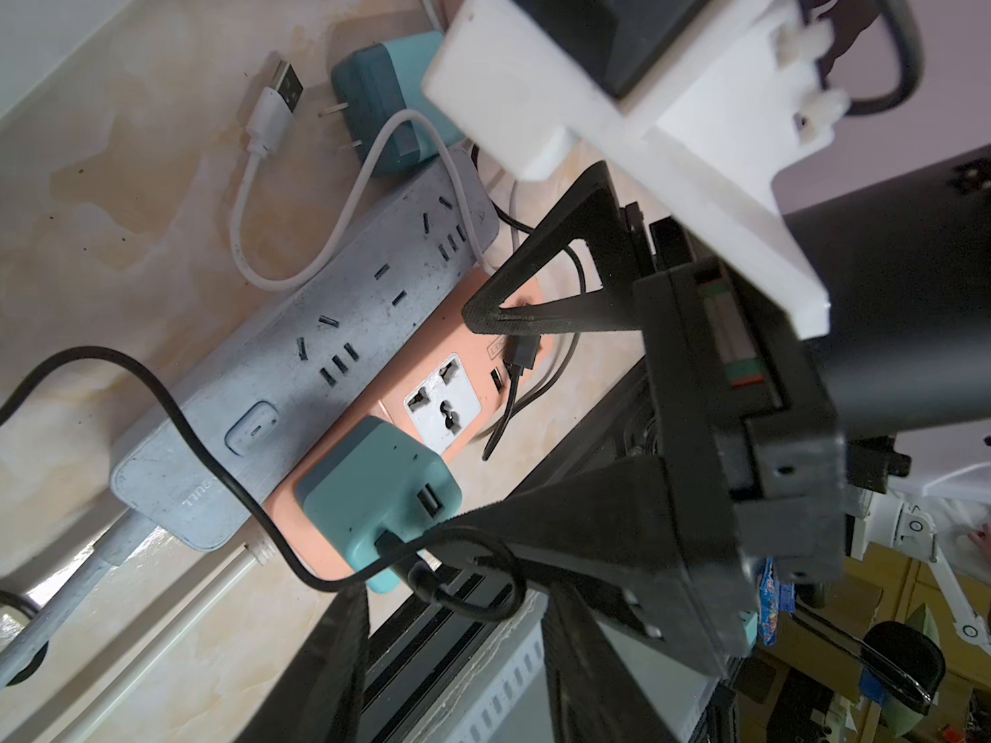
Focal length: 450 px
- The grey power strip seen at (332, 322): does the gripper go up or down in its camera picture to point straight at it?
A) down B) up
- B
- How far does the arm still need to advance before the fingertips are even with the white universal socket seen at (442, 401)?
A) 11.0 cm B) 7.6 cm
- A
- How far to the side of the end effector does the grey power strip seen at (332, 322) lie?
A) right by 4.2 cm B) left by 4.2 cm
- B
- How far ahead along the tool axis is the grey power strip seen at (332, 322) from the TCP?
A) 4.9 cm B) 2.6 cm C) 9.2 cm D) 1.4 cm
- C
- How far does the white universal socket seen at (442, 401) sit to either side of the jaws?
- left by 0.2 cm
